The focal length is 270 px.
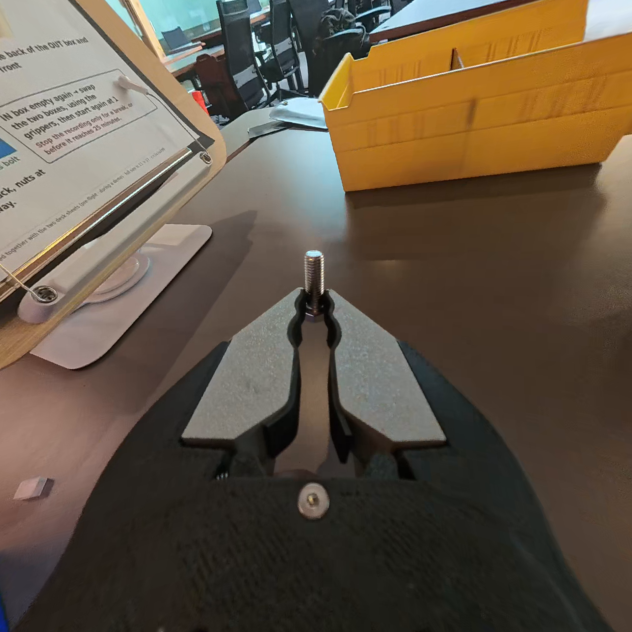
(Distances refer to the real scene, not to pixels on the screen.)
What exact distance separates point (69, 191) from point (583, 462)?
1.206ft

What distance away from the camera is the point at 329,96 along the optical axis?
292 mm

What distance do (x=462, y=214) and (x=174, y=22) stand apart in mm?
6871

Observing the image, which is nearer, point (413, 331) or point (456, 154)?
point (413, 331)

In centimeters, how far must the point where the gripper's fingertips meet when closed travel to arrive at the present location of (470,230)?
18.9

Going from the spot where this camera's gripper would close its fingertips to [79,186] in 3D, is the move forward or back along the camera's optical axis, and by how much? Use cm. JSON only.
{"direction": "forward", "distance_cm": 5.4}

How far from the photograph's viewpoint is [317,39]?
1.55 m

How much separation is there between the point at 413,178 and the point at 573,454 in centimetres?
29.2

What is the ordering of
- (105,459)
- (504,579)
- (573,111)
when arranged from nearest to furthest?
1. (504,579)
2. (105,459)
3. (573,111)

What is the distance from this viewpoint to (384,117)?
26.3 centimetres

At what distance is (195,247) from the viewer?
0.34m

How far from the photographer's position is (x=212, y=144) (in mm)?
298

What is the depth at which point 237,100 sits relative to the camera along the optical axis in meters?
2.26

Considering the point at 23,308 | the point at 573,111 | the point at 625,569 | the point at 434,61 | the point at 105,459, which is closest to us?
the point at 625,569

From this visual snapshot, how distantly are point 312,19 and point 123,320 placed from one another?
2.24 m

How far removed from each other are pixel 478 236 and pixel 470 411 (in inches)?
8.91

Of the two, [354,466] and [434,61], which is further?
[434,61]

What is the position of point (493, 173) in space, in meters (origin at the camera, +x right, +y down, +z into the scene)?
(0.196, -0.157, 0.292)

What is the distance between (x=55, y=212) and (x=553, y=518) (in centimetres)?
35.0

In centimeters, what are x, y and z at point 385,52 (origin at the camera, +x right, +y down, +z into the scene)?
(9.7, -36.8, 37.0)

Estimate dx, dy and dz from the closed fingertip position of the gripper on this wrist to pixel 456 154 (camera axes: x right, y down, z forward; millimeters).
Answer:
(149, -157, 128)

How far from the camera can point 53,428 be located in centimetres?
21.8

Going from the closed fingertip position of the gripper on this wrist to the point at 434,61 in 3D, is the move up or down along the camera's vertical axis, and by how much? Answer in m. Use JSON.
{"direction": "up", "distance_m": 0.335}

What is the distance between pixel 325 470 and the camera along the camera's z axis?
0.508 ft

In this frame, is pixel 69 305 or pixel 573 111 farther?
pixel 573 111

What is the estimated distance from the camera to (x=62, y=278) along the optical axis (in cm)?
17.3

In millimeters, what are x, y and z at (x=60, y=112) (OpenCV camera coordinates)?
(-201, -160, 208)
